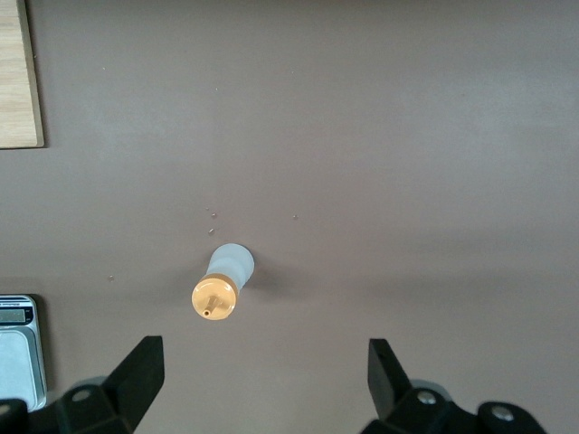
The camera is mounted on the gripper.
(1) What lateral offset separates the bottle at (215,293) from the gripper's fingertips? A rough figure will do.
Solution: Left 3 in
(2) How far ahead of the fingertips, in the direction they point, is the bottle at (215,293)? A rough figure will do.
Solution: 9 in
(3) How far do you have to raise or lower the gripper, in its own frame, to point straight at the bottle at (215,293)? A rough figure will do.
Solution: Down 2 in
